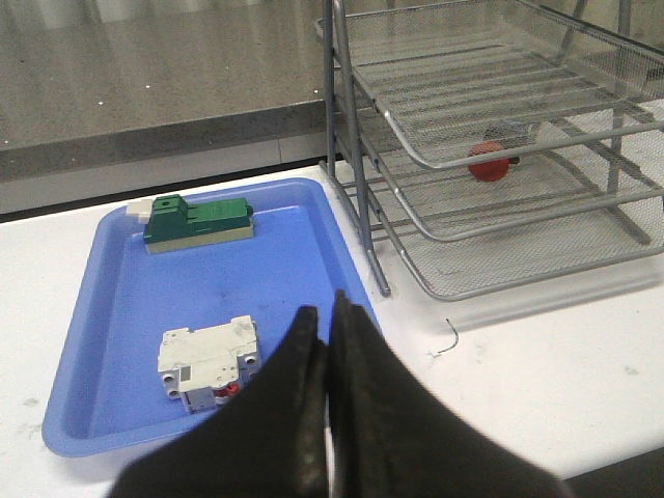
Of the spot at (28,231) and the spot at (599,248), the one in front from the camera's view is the spot at (599,248).
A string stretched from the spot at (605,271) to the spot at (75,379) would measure 485 millimetres.
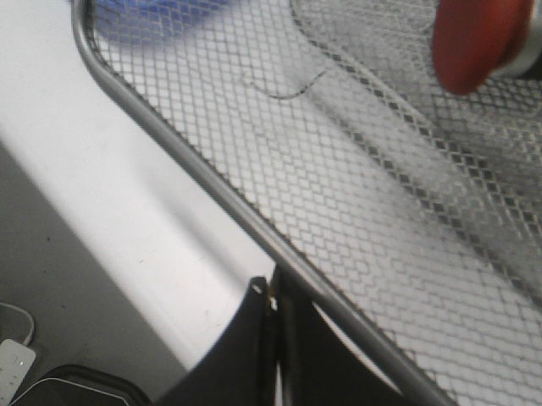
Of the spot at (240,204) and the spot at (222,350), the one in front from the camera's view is the spot at (222,350).
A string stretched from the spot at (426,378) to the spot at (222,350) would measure 62 millimetres.
